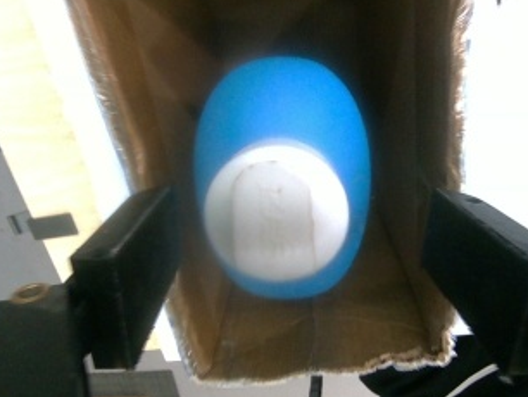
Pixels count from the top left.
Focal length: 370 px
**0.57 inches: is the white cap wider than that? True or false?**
True.

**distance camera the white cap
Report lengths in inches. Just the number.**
3

